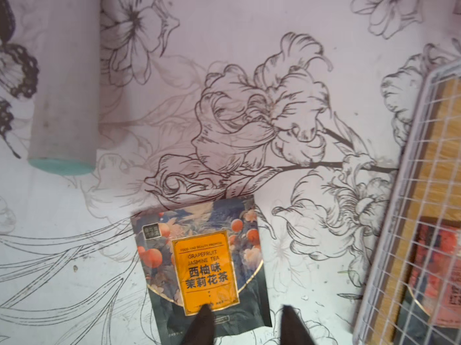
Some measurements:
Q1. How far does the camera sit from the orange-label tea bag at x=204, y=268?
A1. Depth: 145 mm.

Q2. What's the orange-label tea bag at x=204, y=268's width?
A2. Roughly 37 mm.

